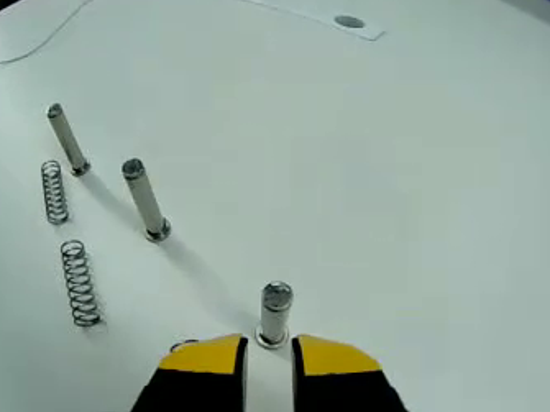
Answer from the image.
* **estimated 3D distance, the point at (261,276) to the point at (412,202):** 11.6 cm.
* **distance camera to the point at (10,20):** 43.8 cm.
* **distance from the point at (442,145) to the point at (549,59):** 43.1 cm.
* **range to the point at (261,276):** 19.1 cm.
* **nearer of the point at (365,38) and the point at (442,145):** The point at (442,145).
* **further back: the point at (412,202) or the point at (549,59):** The point at (549,59).
